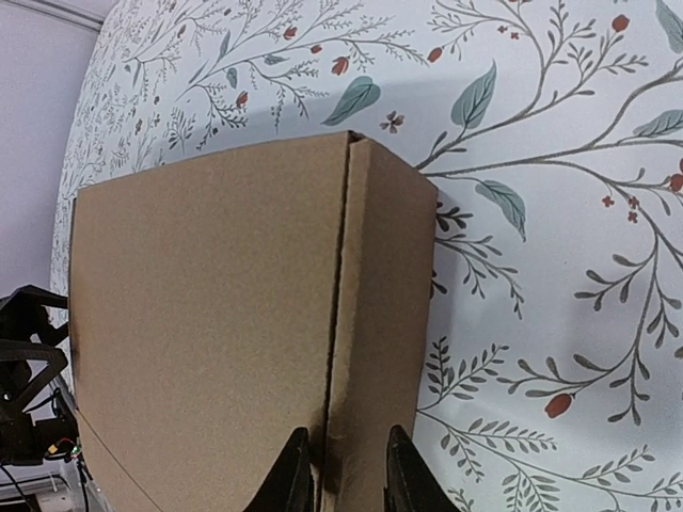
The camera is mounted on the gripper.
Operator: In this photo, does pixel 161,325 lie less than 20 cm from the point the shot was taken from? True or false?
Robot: True
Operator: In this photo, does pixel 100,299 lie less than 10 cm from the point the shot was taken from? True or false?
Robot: False
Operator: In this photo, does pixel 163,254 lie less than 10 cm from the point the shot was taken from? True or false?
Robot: False
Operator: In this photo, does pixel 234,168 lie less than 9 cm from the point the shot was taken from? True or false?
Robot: False
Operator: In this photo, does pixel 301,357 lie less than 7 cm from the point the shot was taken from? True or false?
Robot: False
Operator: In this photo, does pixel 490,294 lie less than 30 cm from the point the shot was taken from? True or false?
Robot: True
